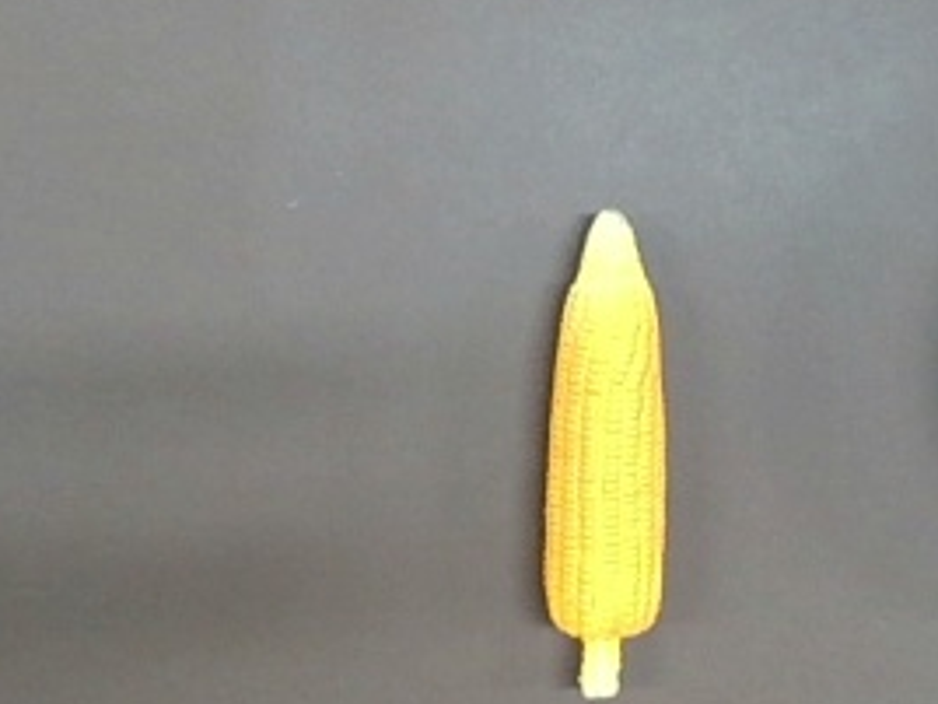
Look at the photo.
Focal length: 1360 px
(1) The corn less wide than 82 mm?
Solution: Yes.
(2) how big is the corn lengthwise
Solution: Roughly 209 mm.
